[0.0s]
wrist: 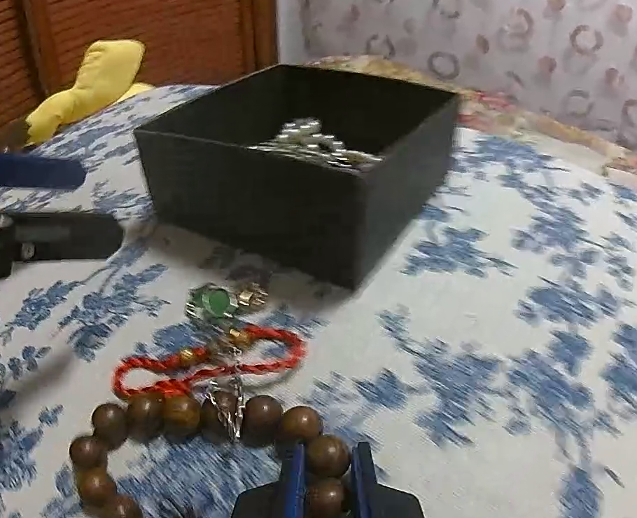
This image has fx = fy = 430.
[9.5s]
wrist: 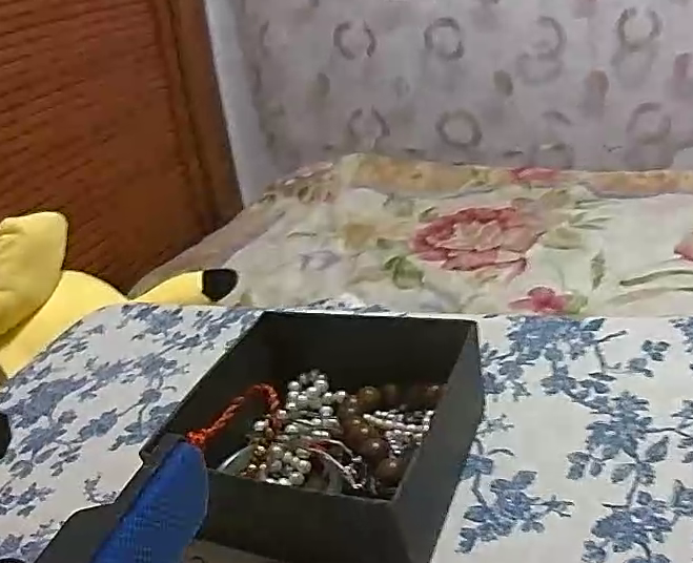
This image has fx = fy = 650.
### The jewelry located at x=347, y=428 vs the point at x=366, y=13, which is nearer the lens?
the jewelry located at x=347, y=428

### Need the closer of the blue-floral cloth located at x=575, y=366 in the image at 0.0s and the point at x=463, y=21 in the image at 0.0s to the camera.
the blue-floral cloth located at x=575, y=366 in the image at 0.0s

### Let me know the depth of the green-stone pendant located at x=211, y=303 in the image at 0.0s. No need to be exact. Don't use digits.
seven inches

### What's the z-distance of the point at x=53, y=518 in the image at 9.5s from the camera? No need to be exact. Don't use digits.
thirteen inches

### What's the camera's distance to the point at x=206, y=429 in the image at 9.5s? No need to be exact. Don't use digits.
thirteen inches

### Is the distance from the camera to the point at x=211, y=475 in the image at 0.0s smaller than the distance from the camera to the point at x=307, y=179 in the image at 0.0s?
yes

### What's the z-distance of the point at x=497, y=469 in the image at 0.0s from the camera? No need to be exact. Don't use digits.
five inches

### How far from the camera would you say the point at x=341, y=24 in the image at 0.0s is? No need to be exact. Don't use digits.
eighty-one inches

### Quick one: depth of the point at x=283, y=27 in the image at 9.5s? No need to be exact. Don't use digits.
eighty-nine inches

